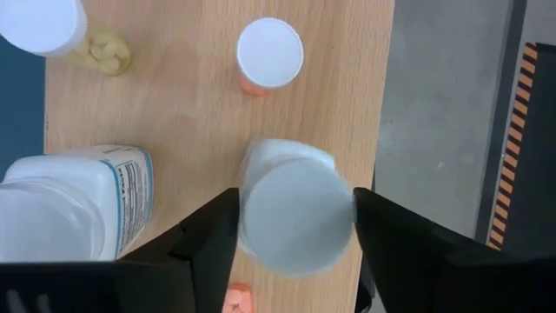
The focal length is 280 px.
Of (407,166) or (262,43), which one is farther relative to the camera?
(407,166)

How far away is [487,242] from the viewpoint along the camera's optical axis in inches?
56.04

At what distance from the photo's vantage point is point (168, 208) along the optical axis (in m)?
0.17

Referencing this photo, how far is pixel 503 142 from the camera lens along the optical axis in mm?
1386

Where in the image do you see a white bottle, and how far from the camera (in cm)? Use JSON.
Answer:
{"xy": [298, 213], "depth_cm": 9.4}

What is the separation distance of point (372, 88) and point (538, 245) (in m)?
1.93

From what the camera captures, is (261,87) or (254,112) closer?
(261,87)

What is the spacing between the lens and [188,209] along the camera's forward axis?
17.0 cm

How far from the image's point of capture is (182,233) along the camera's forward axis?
0.07 meters

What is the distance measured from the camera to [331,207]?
0.10m

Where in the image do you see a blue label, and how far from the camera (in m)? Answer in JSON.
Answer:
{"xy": [134, 198], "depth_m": 0.131}

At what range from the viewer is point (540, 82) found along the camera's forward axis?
4.550 feet

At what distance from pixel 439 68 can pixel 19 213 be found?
5.001 ft

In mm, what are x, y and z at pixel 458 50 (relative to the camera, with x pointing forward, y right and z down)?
(1301, 851, -480)

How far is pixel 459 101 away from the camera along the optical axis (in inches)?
52.20

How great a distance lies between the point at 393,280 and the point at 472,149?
62.26 inches

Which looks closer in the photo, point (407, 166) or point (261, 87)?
point (261, 87)

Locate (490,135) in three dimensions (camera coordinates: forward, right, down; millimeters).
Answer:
(1373, 1056, -92)

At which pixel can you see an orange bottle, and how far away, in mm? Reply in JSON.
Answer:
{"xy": [269, 56], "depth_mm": 108}

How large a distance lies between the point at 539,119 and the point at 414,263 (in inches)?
73.78
